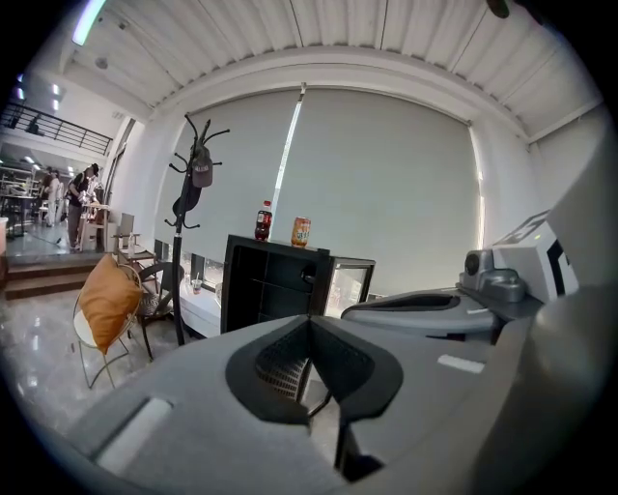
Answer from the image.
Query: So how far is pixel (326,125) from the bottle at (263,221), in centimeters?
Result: Roughly 107.9 cm in a straight line.
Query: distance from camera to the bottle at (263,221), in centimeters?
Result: Close to 57.0 cm.
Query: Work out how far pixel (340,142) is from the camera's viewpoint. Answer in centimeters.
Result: The camera is 101.1 cm from pixel (340,142).
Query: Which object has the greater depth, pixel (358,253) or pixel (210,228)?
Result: Pixel (210,228) sits farther back.
